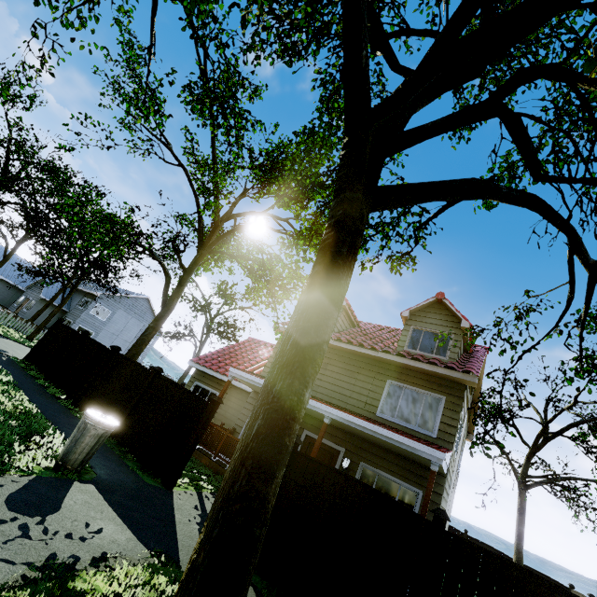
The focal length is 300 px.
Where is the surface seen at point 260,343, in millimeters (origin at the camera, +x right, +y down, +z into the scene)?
(-2452, 2937, 19375)

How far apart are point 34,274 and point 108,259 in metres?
10.8

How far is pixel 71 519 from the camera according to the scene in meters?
4.16

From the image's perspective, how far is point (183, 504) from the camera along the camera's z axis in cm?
653

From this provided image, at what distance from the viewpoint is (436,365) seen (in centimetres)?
1084

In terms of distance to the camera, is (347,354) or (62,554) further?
(347,354)

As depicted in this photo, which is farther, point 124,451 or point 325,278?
point 124,451

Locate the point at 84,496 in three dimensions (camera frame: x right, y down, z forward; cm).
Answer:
(-349, 323, 486)

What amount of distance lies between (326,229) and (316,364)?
1.58 m

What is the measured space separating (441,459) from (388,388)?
3.59 meters

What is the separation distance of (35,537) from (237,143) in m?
11.9

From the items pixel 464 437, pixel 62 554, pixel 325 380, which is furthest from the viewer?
pixel 464 437

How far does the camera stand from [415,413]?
10.3 meters

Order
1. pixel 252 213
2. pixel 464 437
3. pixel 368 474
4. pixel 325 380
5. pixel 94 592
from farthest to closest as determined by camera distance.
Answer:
pixel 252 213 → pixel 464 437 → pixel 325 380 → pixel 368 474 → pixel 94 592

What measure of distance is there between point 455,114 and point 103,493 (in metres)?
8.11

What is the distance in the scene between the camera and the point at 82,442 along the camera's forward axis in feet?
18.0

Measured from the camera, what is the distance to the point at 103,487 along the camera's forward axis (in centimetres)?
546

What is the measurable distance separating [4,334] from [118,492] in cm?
1954

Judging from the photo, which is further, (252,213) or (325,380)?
(252,213)

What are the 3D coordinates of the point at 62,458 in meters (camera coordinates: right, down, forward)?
(-4.26, 2.90, 5.40)

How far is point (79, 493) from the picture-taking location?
4.88 meters

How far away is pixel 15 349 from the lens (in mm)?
15820

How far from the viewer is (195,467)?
9.73 metres
